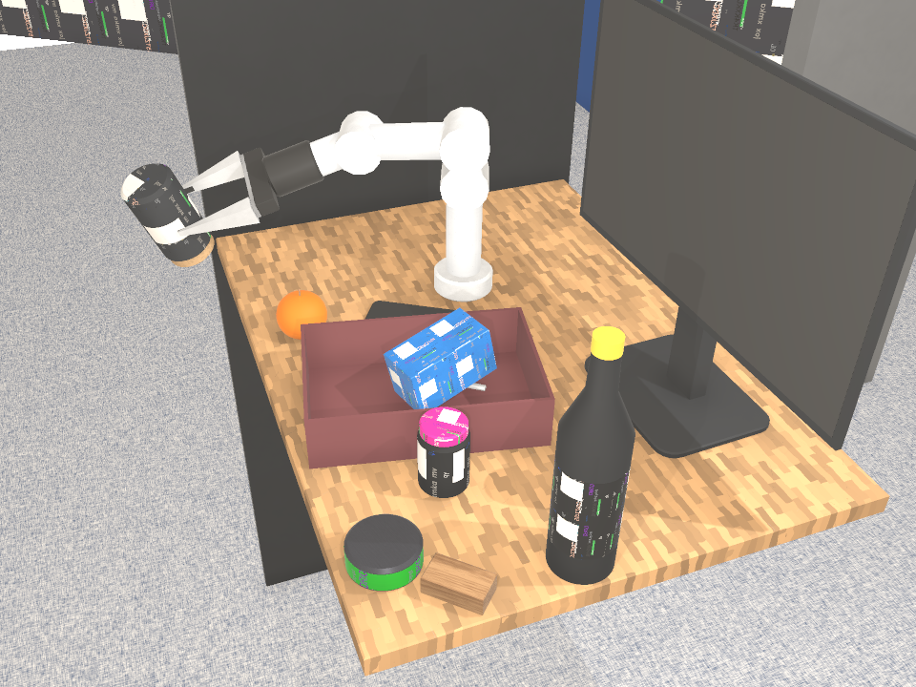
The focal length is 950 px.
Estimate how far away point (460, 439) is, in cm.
106.9
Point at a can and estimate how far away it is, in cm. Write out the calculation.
Location: (384, 552)
Endpoints: (344, 552), (423, 552)
Size in the image = 423 - 344 = 79 px
Physical size ≈ 8.2 cm
Depth = focal length * physical size / size in the image = 950 * 8.2 / 79 = 98.6 cm
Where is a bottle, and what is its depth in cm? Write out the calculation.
Location: (592, 469)
Endpoints: (555, 449), (630, 461)
Size in the image = sqrt((630 - 555)^2 + (461 - 449)^2) = 76 px
Physical size ≈ 7.4 cm
Depth = focal length * physical size / size in the image = 950 * 7.4 / 76 = 92.5 cm
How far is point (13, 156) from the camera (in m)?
3.859
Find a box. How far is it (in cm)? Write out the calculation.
Location: (441, 361)
Endpoints: (394, 390), (489, 332)
Size in the image = sqrt((489 - 394)^2 + (390 - 332)^2) = 111 px
Physical size ≈ 14.4 cm
Depth = focal length * physical size / size in the image = 950 * 14.4 / 111 = 123.2 cm
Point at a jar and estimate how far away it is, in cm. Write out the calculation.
Location: (166, 214)
Endpoints: (136, 169), (199, 262)
Size in the image = sqrt((199 - 136)^2 + (262 - 169)^2) = 112 px
Physical size ≈ 16.5 cm
Depth = focal length * physical size / size in the image = 950 * 16.5 / 112 = 140.0 cm
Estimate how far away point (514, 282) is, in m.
1.498
